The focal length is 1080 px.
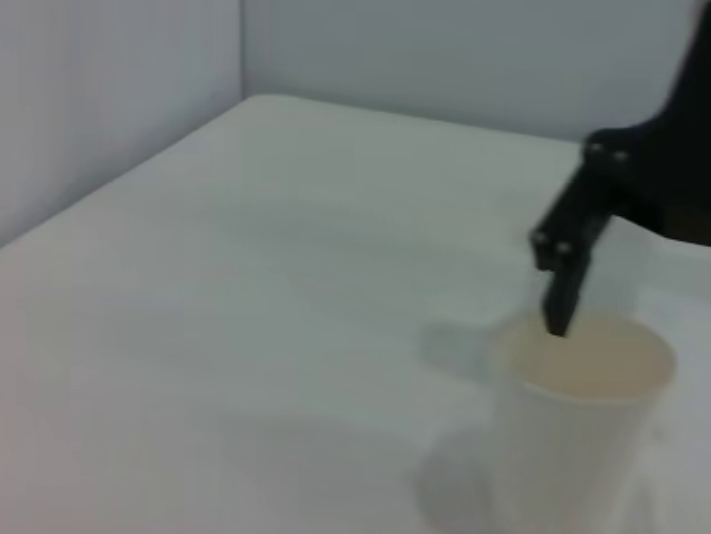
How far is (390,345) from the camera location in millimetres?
560

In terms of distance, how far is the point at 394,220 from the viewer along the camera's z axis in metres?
0.711

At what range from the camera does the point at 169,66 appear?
81.4cm

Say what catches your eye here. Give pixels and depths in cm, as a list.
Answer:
- cup [575,437]: 37.9 cm

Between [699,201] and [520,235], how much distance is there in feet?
1.093

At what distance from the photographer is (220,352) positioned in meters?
0.541

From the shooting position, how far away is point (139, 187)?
0.729 m

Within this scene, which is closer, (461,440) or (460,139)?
(461,440)

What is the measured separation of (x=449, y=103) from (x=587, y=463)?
564 millimetres

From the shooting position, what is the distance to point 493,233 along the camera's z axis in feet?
2.315

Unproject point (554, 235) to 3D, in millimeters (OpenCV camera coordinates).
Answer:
(72, -12, 386)

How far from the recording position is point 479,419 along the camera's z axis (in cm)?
50.2

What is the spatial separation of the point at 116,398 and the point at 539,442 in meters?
0.208

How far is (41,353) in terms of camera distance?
0.529 metres

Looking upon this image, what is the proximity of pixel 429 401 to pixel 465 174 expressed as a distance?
31.9 centimetres

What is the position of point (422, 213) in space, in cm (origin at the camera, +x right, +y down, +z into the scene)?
(4.5, -3.6, 72.5)

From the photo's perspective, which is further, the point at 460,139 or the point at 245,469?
the point at 460,139

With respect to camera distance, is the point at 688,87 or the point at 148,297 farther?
the point at 148,297
